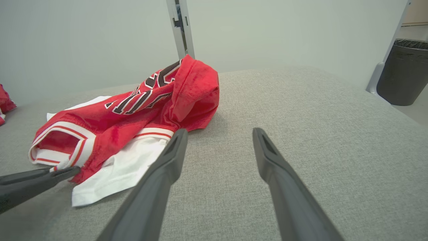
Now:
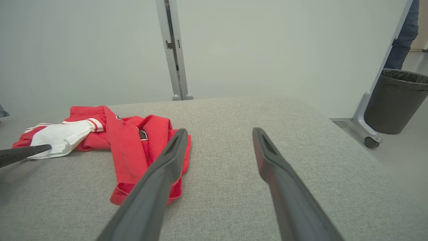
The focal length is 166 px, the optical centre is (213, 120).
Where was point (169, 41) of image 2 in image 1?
[176, 19]
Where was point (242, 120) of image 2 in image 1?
[267, 86]
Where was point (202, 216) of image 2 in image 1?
[248, 168]
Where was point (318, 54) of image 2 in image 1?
[330, 24]
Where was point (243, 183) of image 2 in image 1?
[282, 138]
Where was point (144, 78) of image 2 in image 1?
[153, 60]
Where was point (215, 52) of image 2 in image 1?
[224, 27]
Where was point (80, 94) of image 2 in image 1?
[88, 81]
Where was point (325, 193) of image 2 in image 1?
[366, 142]
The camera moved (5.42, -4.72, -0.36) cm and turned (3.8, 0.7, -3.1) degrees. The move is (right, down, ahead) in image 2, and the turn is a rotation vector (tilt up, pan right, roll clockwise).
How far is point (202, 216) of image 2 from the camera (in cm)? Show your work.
Same point in image 1: (248, 168)
Lens distortion: small
Corrected for the turn = (248, 168) rotated by (-3.8, -0.7, 3.1) degrees = (244, 182)
Disparity in x = 244 - 202 = 42 px
Pixels from centre = 244 - 213 = 31 px
Depth = (focal length * move right - pixels from centre * move ahead) / disparity = (166 * 5.42 - 31 * (-0.36)) / 42 = (899.72 - (-11.16)) / 42 = 910.88 / 42 = 21.7 cm
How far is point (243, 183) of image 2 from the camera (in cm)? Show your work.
Same point in image 1: (282, 138)
Lens distortion: small
Corrected for the turn = (282, 138) rotated by (-3.8, -0.7, 3.1) degrees = (279, 153)
Disparity in x = 279 - 243 = 36 px
Pixels from centre = 279 - 213 = 66 px
Depth = (focal length * move right - pixels from centre * move ahead) / disparity = (166 * 5.42 - 66 * (-0.36)) / 36 = (899.72 - (-23.76)) / 36 = 923.48 / 36 = 25.7 cm
